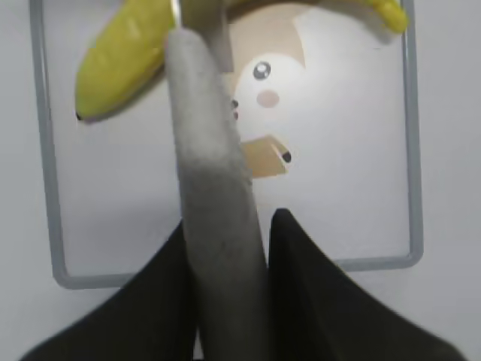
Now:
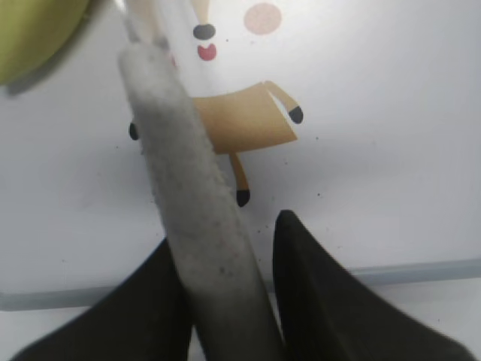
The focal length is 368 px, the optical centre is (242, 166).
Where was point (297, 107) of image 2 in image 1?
[288, 152]
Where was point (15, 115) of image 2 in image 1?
[101, 150]
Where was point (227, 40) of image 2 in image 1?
[245, 110]
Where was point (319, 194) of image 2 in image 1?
[300, 209]
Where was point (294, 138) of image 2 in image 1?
[285, 172]
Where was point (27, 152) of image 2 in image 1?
[106, 175]
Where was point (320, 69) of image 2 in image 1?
[302, 129]
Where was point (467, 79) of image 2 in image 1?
[389, 139]
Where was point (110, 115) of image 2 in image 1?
[166, 153]
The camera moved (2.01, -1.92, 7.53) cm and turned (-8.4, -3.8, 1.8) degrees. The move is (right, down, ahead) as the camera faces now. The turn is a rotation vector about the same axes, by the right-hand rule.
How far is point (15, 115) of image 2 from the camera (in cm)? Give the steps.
In image 1: (101, 150)
Lens distortion: small
With the camera's turn undone = (101, 150) rotated by (8.4, 3.8, -1.8) degrees = (125, 100)
Shift in x = 125 - 15 = 110 px
Pixels from centre = 125 - 242 = -117 px
Depth = (focal length · move right - pixels from centre · move ahead) / shift = (368 · 2.01 - (-117) · 7.53) / 110 = (739.68 - (-881.01)) / 110 = 1620.69 / 110 = 14.7 cm
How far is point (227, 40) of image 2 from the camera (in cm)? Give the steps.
In image 1: (245, 110)
Lens distortion: small
With the camera's turn undone = (245, 110) rotated by (8.4, 3.8, -1.8) degrees = (267, 52)
Shift in x = 267 - 227 = 40 px
Pixels from centre = 267 - 242 = 25 px
Depth = (focal length · move right - pixels from centre · move ahead) / shift = (368 · 2.01 - 25 · 7.53) / 40 = (739.68 - 188.25) / 40 = 551.43 / 40 = 13.8 cm
